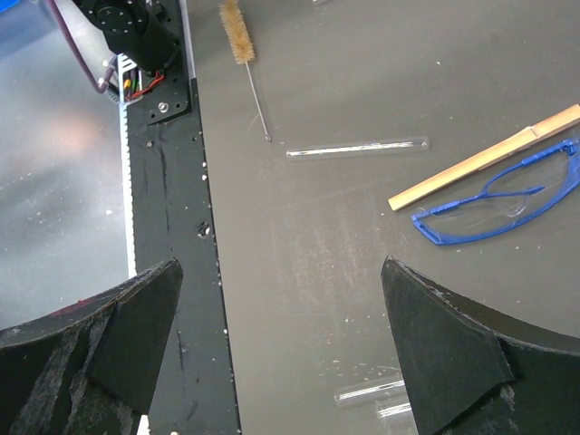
[request] Give me the side offset to the tan bristle brush, measured from the fingertips.
(a) left 5.4 centimetres (b) right 5.4 centimetres
[reply] (a) left 5.4 centimetres
[request] How close are the fingertips to the wooden stick, distance-wise?
(a) 30.7 centimetres (b) 10.2 centimetres (c) 17.7 centimetres
[reply] (a) 30.7 centimetres
[request] How far ahead of the fingertips, in the direction they point, is the tan bristle brush?
(a) 18.6 centimetres (b) 139.6 centimetres (c) 71.4 centimetres (d) 36.5 centimetres
[reply] (d) 36.5 centimetres
